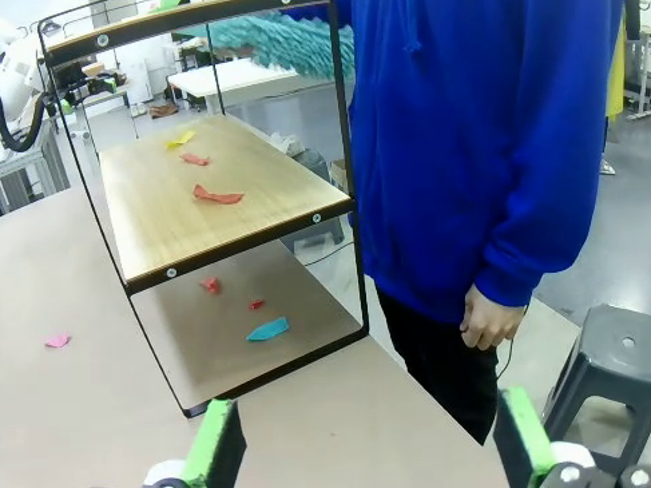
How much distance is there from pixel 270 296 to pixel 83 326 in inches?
10.04

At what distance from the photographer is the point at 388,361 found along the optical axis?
46.7cm

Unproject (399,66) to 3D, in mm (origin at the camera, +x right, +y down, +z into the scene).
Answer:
(83, -206, 526)

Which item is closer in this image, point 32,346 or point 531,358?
point 32,346

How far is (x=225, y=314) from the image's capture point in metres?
0.564

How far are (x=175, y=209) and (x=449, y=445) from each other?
0.329m

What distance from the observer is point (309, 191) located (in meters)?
0.444

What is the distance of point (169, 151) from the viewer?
60.1cm

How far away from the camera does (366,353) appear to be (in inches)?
18.92

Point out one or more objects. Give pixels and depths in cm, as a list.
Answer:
- shelf (189, 221): 42.2 cm
- black stool (615, 350): 98.2 cm

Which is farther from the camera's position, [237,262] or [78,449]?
[237,262]

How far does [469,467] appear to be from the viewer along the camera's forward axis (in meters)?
0.349

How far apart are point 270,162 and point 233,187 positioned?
0.065 m

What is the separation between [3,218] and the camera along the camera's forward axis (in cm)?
95.5

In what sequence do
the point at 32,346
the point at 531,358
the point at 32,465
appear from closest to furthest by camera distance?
the point at 32,465 → the point at 32,346 → the point at 531,358

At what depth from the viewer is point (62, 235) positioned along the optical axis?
0.813 metres

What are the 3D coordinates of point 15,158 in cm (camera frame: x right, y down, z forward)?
(-149.0, -42.5, 196.1)

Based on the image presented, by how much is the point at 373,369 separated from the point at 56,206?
0.828 meters
